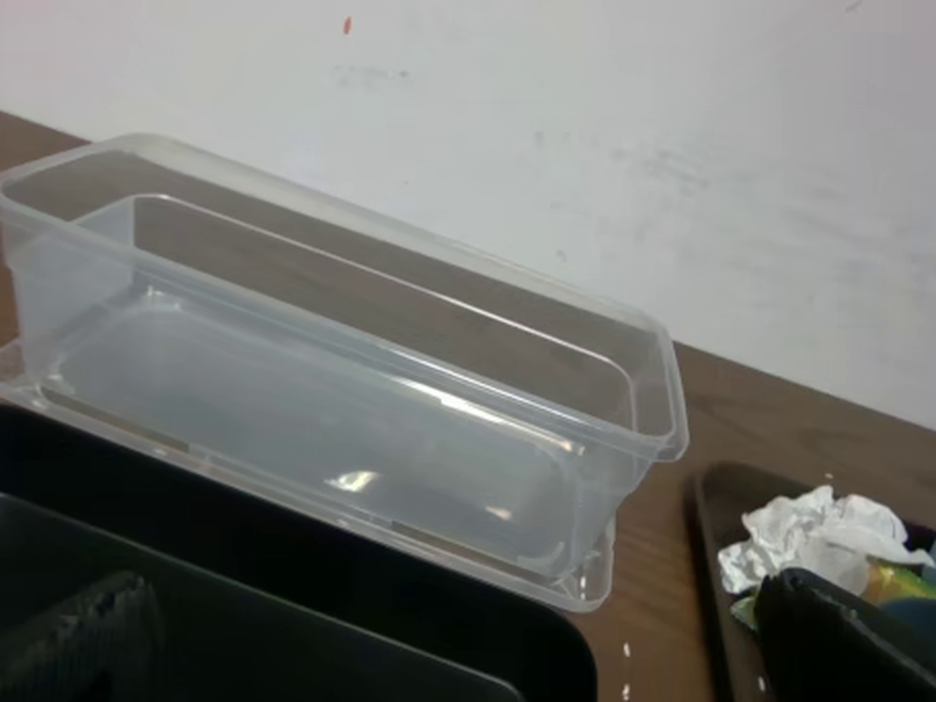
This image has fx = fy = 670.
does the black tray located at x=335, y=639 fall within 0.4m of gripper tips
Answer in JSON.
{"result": true}
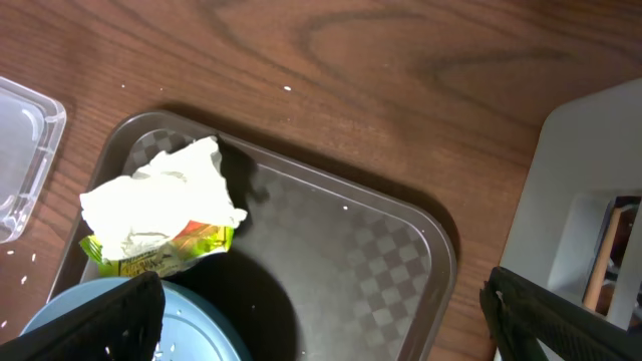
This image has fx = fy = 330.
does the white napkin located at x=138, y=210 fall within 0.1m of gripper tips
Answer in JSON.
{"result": false}
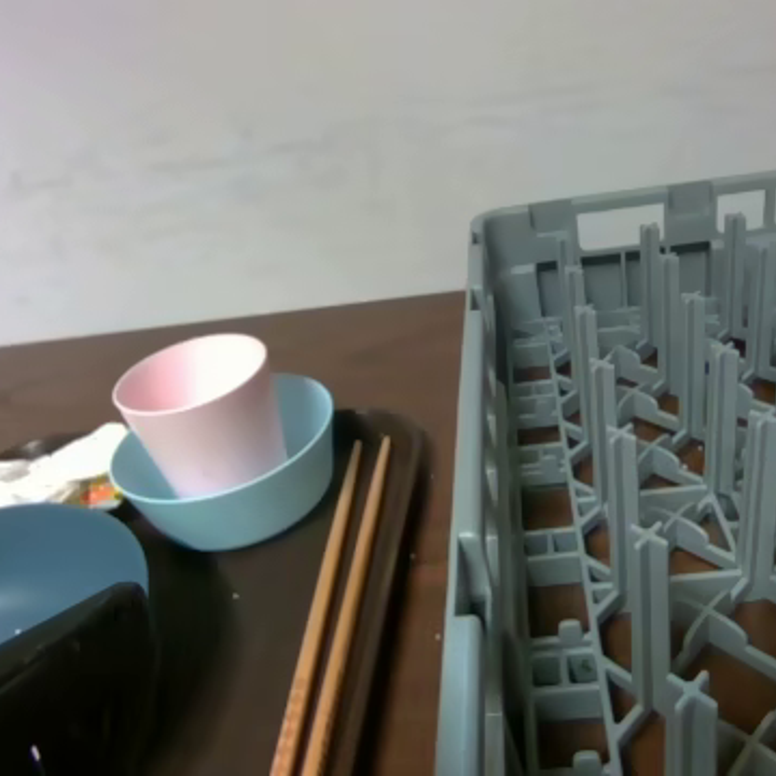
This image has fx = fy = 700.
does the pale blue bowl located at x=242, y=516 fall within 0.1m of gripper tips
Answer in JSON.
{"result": false}
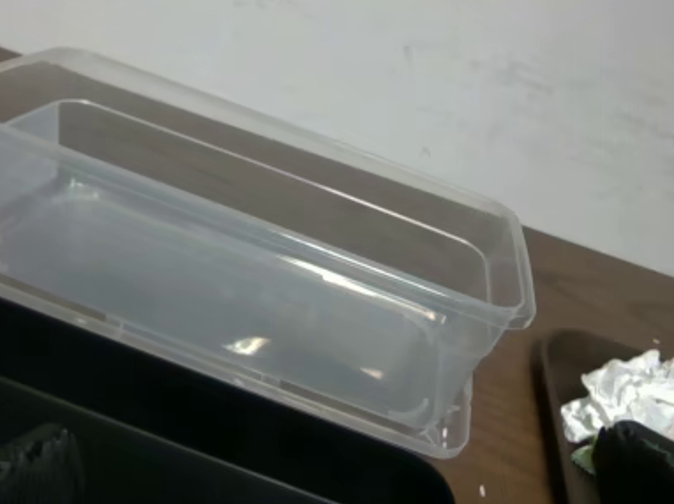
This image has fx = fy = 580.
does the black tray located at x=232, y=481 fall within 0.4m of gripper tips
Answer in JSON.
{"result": true}
